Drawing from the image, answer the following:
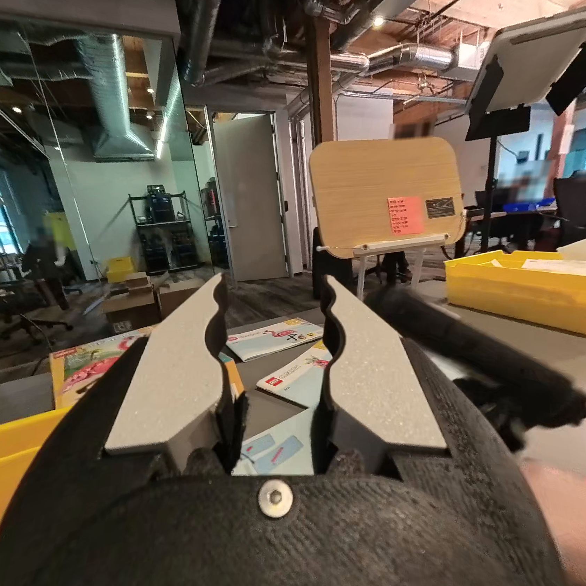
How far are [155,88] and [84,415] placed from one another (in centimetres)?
432.1

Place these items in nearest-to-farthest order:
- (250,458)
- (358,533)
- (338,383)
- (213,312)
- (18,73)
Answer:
(358,533)
(338,383)
(213,312)
(250,458)
(18,73)

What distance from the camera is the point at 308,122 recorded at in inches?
185.11

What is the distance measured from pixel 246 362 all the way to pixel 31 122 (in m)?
6.544

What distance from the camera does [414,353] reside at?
88mm

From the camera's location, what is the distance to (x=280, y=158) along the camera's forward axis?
4.243 m

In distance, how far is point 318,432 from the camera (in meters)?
0.305

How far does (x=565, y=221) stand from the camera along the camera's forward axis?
202.2cm

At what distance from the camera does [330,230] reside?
0.569 m

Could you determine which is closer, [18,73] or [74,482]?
[74,482]

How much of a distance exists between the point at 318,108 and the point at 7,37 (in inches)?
110.68

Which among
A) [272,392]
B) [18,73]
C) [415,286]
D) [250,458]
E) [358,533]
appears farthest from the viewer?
[18,73]

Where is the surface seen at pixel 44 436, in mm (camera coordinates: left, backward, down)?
(201, -212, 117)

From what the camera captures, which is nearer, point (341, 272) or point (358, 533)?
point (358, 533)

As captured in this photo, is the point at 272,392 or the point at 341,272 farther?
the point at 341,272

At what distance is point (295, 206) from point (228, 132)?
138.5 centimetres

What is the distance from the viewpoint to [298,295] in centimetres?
350.4

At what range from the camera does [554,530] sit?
199 mm

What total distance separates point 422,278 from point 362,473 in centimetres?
389.8

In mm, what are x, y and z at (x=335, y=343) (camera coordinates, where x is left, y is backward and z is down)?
(-15, -103, 19)

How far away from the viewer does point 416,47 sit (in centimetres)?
374.4

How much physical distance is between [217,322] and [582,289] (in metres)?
0.624

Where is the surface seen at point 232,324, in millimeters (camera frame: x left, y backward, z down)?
(603, -2725, 315)
